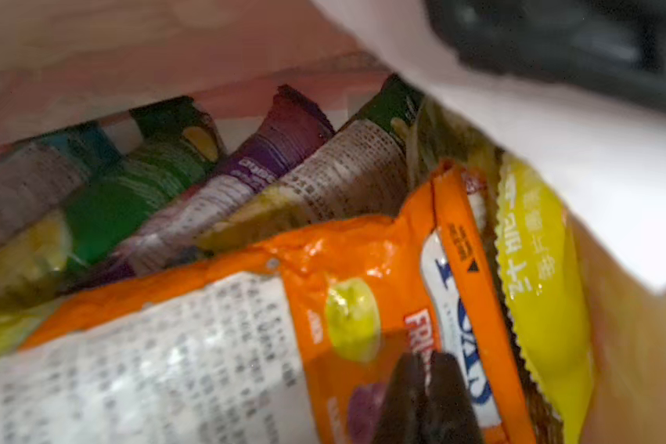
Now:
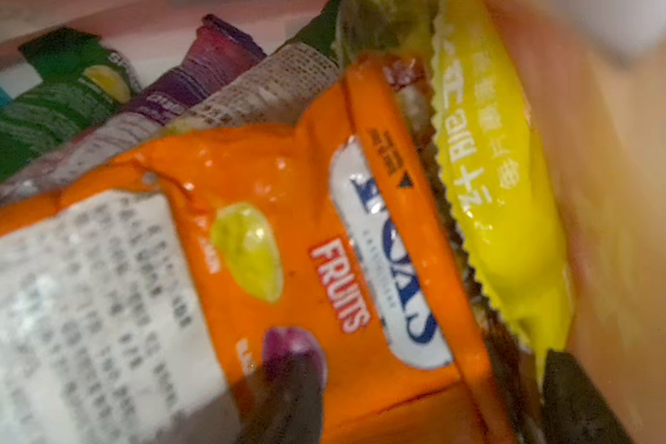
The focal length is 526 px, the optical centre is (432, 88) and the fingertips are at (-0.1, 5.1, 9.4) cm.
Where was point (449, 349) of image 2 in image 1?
[498, 412]
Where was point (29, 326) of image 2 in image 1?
[179, 376]
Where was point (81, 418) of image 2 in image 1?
out of view
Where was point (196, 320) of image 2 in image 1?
[299, 382]
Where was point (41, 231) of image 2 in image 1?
[192, 300]
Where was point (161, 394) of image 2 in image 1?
[267, 437]
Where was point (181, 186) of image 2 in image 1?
[297, 270]
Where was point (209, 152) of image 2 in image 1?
[327, 240]
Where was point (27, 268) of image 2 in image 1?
[180, 330]
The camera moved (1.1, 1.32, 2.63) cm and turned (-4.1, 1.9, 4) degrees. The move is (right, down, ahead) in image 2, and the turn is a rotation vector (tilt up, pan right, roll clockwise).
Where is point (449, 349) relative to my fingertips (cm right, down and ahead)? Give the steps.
In image 1: (498, 412)
Lens distortion: small
Corrected for the turn = (498, 412) rotated by (4.1, -1.9, -4) degrees = (498, 357)
Disparity in x = 498 - 449 = 49 px
Pixels from centre = 498 - 432 = 66 px
Depth = (focal length · move right - pixels from centre · move ahead) / disparity = (526 · 1.1 - 66 · 2.63) / 49 = (578.6 - 173.58) / 49 = 405.02 / 49 = 8.3 cm
Right of the camera ≈ 0.3 cm
Down from the camera ≈ 3.8 cm
From the fingertips = (right, down, depth) - fingertips = (0.3, 3.8, 8.3) - (-0.1, 5.1, 9.4) = (0.4, -1.3, -1.1) cm
Between the fingers? maybe
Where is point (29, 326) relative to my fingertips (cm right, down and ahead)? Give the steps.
In image 1: (179, 376)
Lens distortion: small
Corrected for the turn = (179, 376) rotated by (4.1, -1.9, -4) degrees = (186, 350)
Disparity in x = 186 - 29 = 157 px
Pixels from centre = 186 - 432 = -246 px
Depth = (focal length · move right - pixels from centre · move ahead) / disparity = (526 · 1.1 - (-246) · 2.63) / 157 = (578.6 - (-646.98)) / 157 = 1225.58 / 157 = 7.8 cm
Right of the camera ≈ -6.0 cm
Down from the camera ≈ 3.3 cm
From the fingertips = (right, down, depth) - fingertips = (-6.0, 3.3, 7.8) - (-0.1, 5.1, 9.4) = (-5.9, -1.8, -1.6) cm
Between the fingers? no
